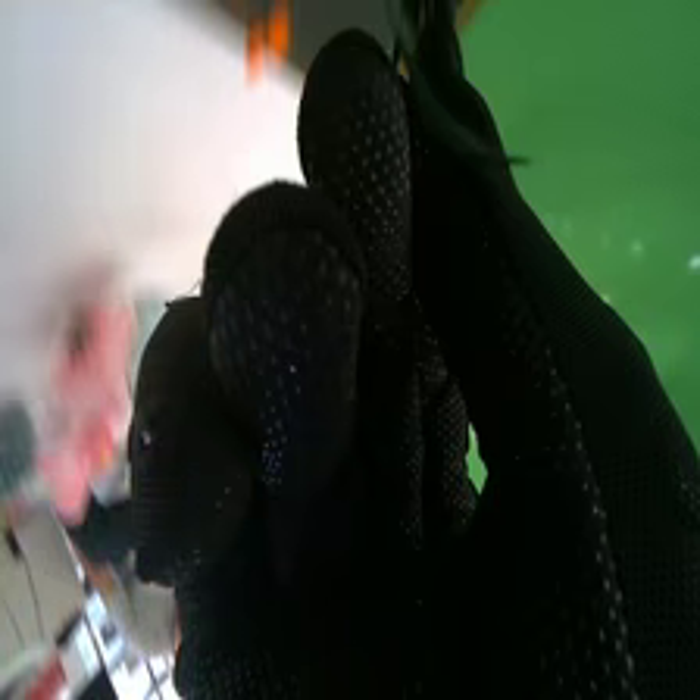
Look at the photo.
Of pixel column 101, row 276 and pixel column 76, row 420, which is a longer way from the camera?
pixel column 76, row 420

Would you say pixel column 345, row 29 lies more than 40 cm from where the camera is? (Y/N)
N

Of the two, pixel column 179, row 76 and pixel column 173, row 232, which one is farther back?
pixel column 173, row 232

